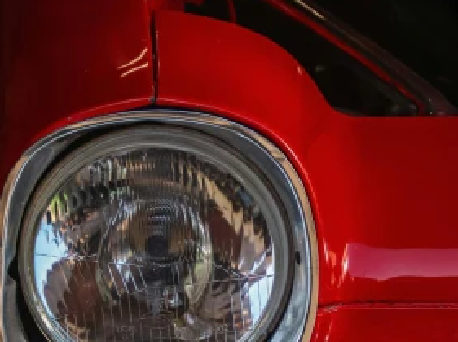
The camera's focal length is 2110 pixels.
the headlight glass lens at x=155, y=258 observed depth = 1.34 metres.
